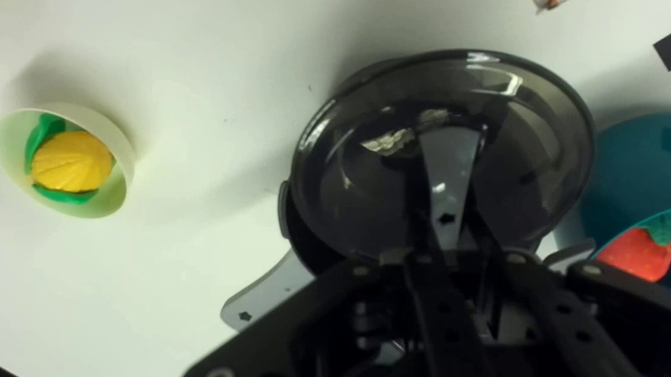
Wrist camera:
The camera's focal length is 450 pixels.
In this photo, does the point at column 558, row 30 lie less than 27 cm from the point the shot was taken from?
=> yes
Determine whether the point at column 88, row 146 is positioned at a distance of less than 51 cm from the camera.
=> yes
Depth estimate for the point at column 652, row 166, please. A rough figure will do.
=> 20 cm
What's the depth to the point at column 123, row 329? A rough figure will do.
=> 46 cm
Which is nearer to the camera, would you say: the point at column 134, row 167 or the point at column 464, row 343?
=> the point at column 464, row 343
The point at column 43, row 190 — depth? A rough figure will do.
=> 27 cm
Say how far the point at column 464, row 343 is from the point at column 652, row 166. A rough figure will do.
=> 17 cm
The point at column 134, row 167 from the point at column 558, row 30, distance? A rough figure will do.
=> 26 cm
